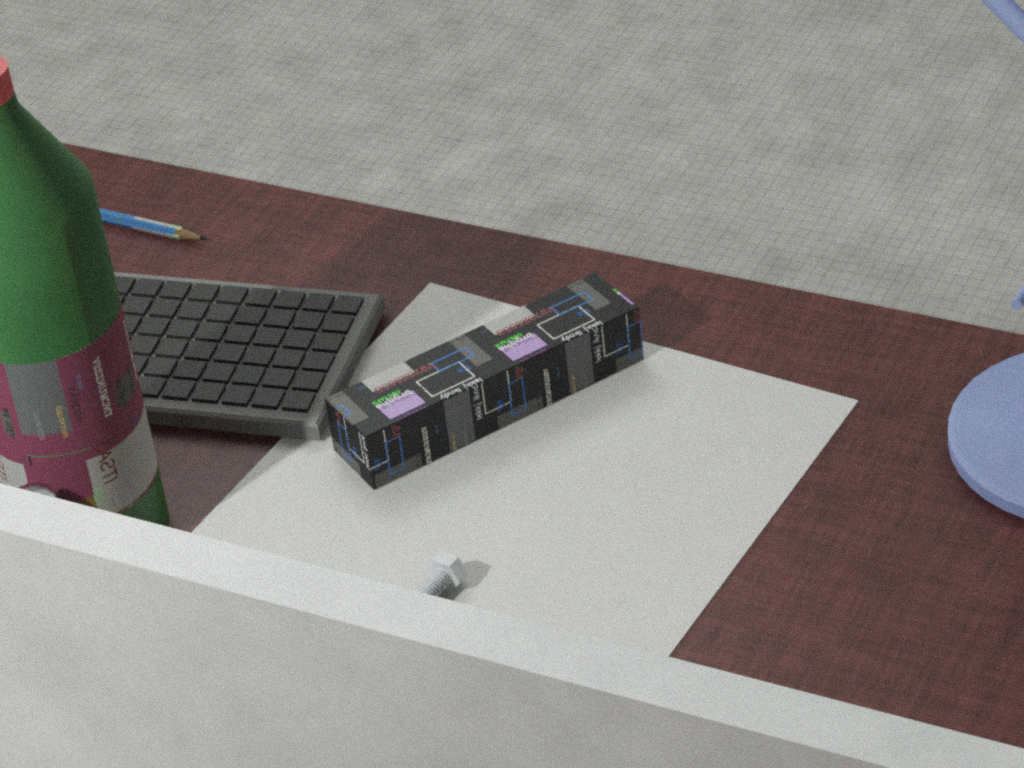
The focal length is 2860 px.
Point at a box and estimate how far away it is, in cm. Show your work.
Position in the image: (484, 380)
Edges: (334, 450), (639, 308)
Apparent size = sqrt((639 - 334)^2 + (450 - 308)^2) = 336 px
Real size: about 19.8 cm
Depth = focal length * real size / apparent size = 2860 * 19.8 / 336 = 168.5 cm
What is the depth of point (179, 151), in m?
3.693
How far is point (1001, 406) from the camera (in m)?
1.625
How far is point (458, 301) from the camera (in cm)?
177.7
